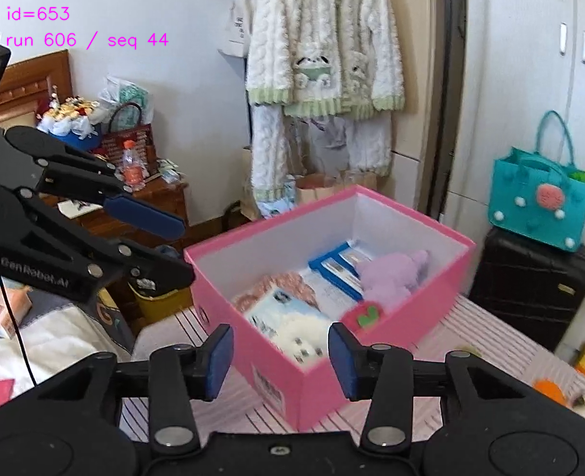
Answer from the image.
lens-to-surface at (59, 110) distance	37.9 inches
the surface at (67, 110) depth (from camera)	37.7 inches
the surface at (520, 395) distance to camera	2.8 inches
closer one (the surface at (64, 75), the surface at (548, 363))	The surface at (548, 363)
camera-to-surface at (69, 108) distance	38.1 inches
